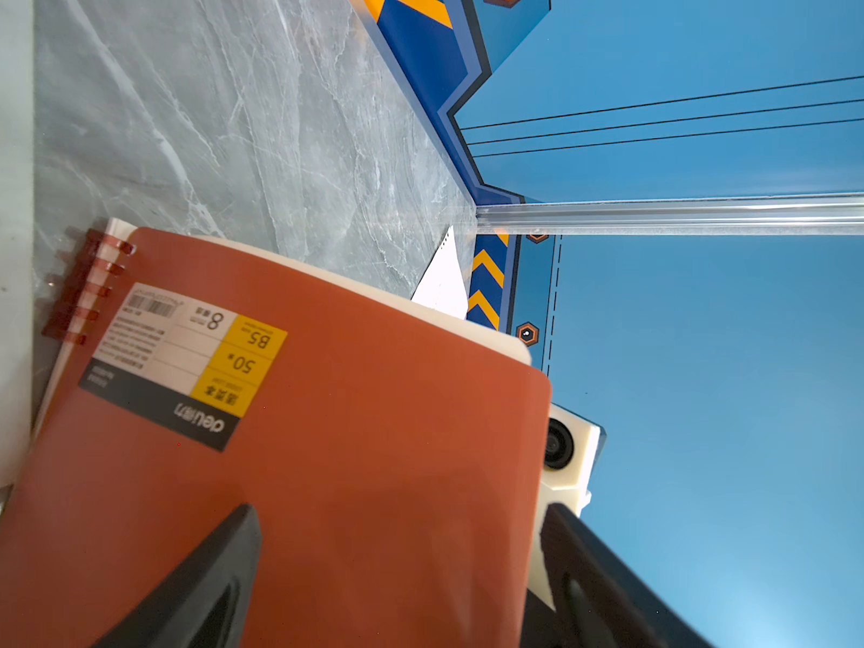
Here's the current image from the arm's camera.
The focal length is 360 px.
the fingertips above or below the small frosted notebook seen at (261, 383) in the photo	Below.
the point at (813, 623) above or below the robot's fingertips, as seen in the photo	Below.
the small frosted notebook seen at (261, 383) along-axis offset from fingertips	3.4 cm.
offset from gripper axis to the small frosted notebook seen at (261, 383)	4.6 cm left, 1.8 cm up.
